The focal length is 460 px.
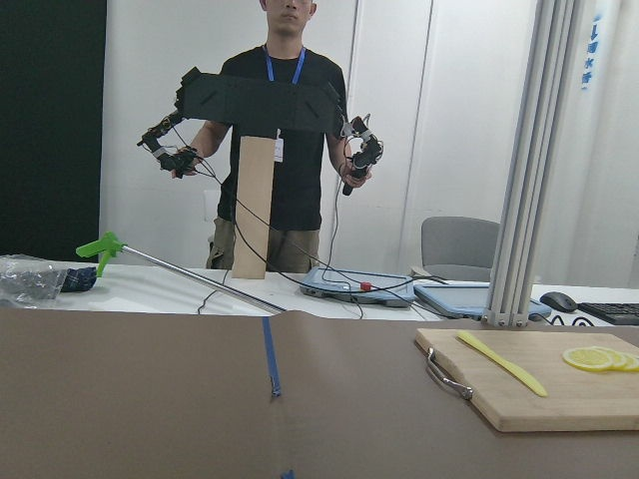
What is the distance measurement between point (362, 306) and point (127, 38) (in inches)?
79.17

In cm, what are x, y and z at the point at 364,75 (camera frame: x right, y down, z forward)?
(25.1, -93.7, 260.5)

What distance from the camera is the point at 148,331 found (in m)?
0.619

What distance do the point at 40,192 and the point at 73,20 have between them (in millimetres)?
822

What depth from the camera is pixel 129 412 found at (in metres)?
0.430

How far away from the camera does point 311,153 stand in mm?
1680

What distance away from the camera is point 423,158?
2746mm

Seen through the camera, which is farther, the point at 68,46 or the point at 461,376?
the point at 68,46

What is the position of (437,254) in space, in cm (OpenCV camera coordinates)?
(60.1, 6.5, 237.0)

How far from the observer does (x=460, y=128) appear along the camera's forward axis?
9.034 feet

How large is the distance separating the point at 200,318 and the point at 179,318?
30 mm

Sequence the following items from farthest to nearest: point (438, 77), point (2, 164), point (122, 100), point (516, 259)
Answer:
1. point (438, 77)
2. point (122, 100)
3. point (2, 164)
4. point (516, 259)

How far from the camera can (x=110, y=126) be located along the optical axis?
2.412 metres

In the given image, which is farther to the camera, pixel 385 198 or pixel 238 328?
pixel 385 198

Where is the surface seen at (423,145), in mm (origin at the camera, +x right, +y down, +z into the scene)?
(610, -571, 2732)

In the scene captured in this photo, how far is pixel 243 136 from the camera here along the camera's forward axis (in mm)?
1263

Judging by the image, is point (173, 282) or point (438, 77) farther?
point (438, 77)

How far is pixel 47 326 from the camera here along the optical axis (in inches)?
23.77

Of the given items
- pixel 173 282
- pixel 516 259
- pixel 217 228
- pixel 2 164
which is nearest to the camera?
pixel 516 259

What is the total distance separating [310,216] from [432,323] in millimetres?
1013

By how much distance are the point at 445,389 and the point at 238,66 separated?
1.414m

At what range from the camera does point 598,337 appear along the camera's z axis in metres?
0.714

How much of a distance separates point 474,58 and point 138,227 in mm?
2135
